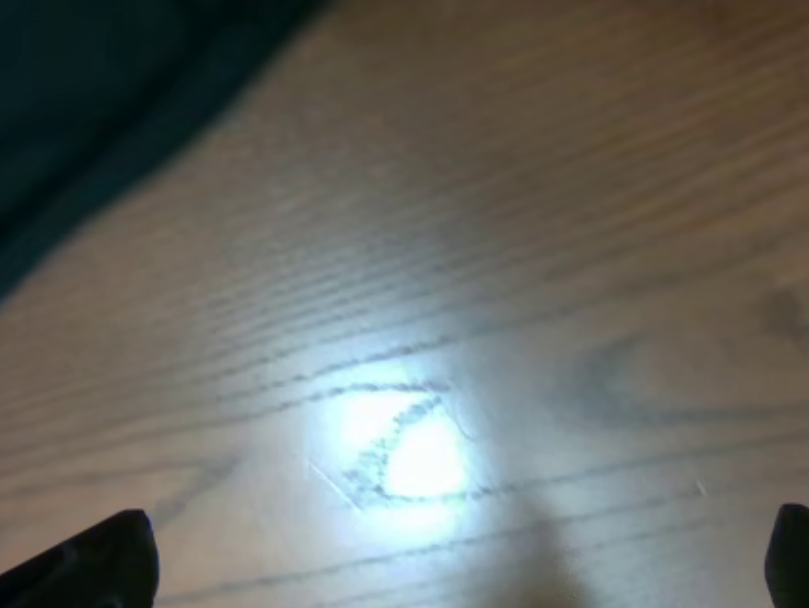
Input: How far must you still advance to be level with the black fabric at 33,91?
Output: About 0.138 meters.
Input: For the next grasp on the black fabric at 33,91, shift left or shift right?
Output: Left.
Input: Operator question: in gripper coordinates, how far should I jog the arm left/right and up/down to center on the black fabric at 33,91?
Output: Left: 0.136 meters; up: 0.059 meters.
